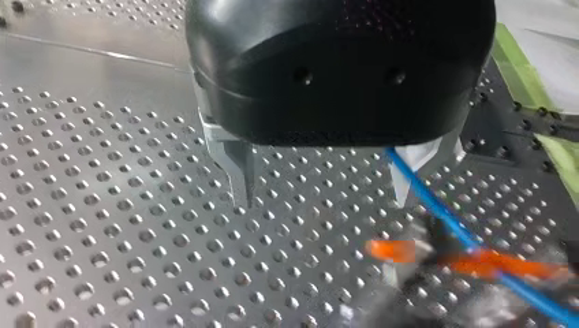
### Depth difference? the spot at pixel (137, 159) vs. the spot at pixel (22, 256).
About 6.2 cm further away.

### quick q: the spot at pixel (144, 141) under 70 cm from the cam? True or false?
True.

### From where the camera stands, is the spot at pixel (526, 213) or the spot at pixel (180, 291) closer?
The spot at pixel (180, 291) is nearer the lens.

### I need the actual distance from the spot at pixel (180, 291) to the spot at pixel (40, 228), not the on-screen one.
Around 9.0 cm.

### At what distance from the camera does the spot at pixel (40, 228) appear?
Depth: 23.8 cm.

### how far away is the spot at pixel (120, 179) from the camera in this shot
27.3 cm or so.

